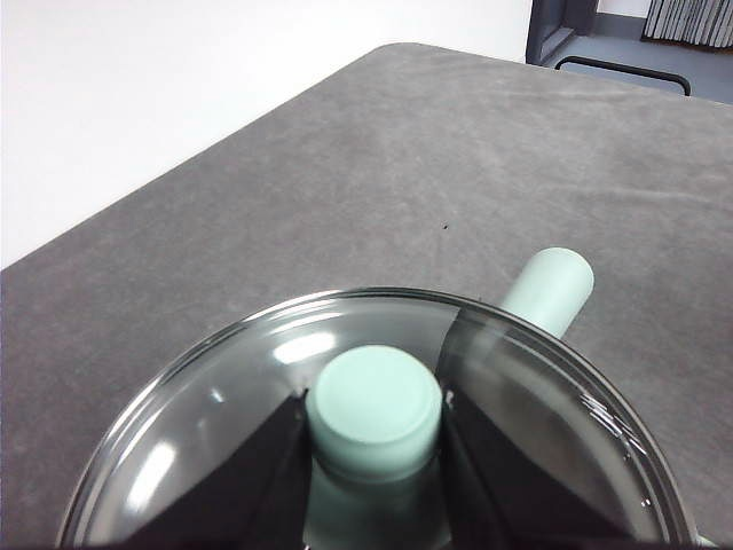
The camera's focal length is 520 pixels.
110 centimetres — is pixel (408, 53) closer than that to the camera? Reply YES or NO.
YES

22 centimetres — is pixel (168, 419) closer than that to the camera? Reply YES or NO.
YES

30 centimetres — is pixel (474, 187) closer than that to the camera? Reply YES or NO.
NO

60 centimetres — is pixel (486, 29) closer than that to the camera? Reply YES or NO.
NO

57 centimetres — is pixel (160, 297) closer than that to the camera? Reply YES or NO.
YES

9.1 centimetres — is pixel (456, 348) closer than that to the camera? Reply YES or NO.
NO

